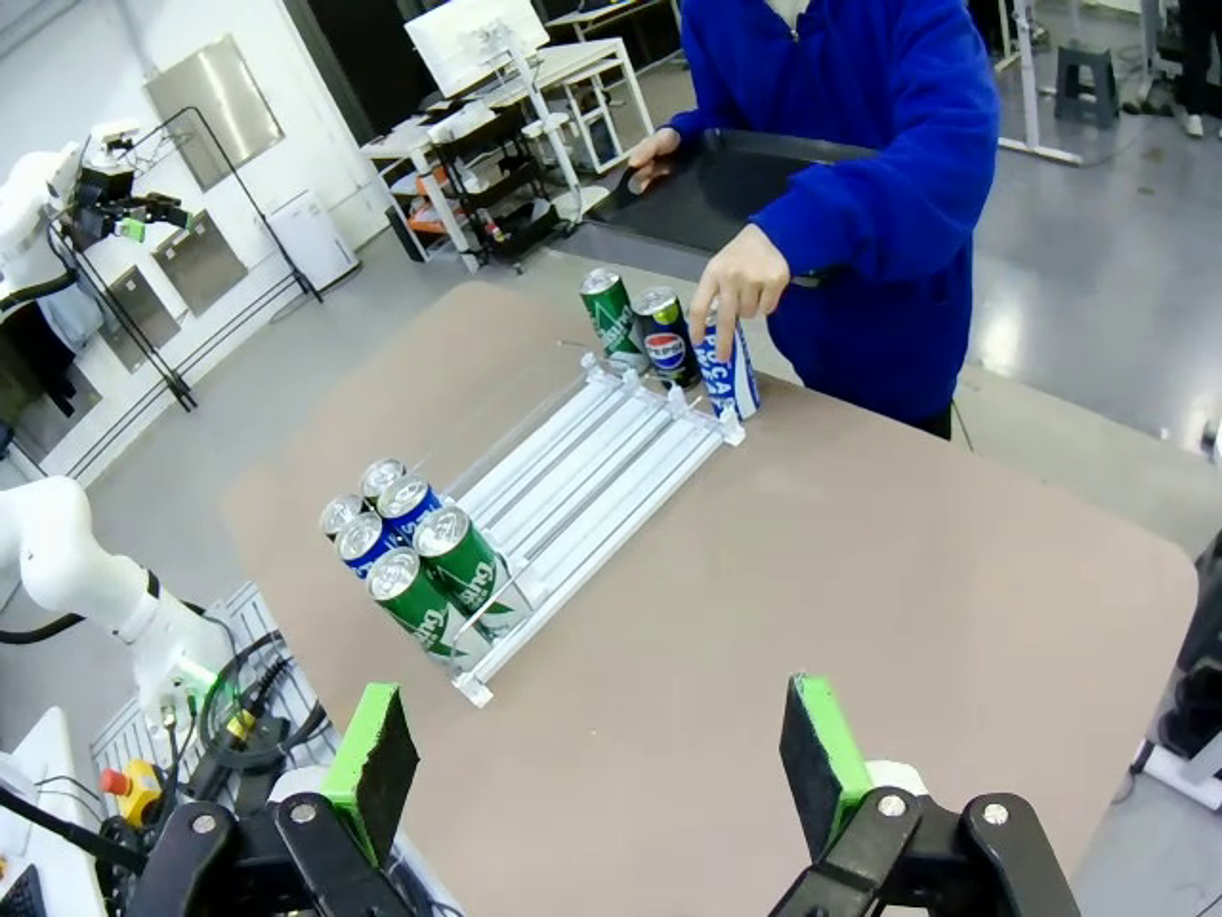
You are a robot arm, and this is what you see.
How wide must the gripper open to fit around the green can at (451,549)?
2 in.
